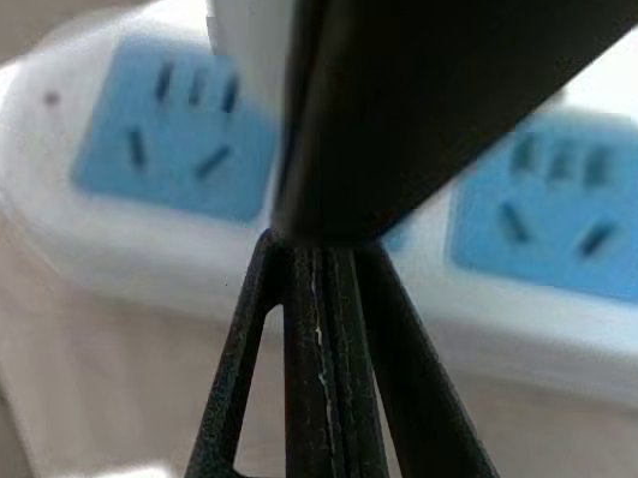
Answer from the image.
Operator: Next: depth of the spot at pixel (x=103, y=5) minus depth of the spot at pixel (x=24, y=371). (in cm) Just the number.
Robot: 5.5
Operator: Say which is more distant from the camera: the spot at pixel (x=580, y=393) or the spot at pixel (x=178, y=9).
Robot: spot at pixel (x=178, y=9)
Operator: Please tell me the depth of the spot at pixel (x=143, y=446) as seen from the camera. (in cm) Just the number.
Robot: 16.4
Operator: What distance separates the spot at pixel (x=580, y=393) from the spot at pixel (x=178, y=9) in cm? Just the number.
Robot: 14.5
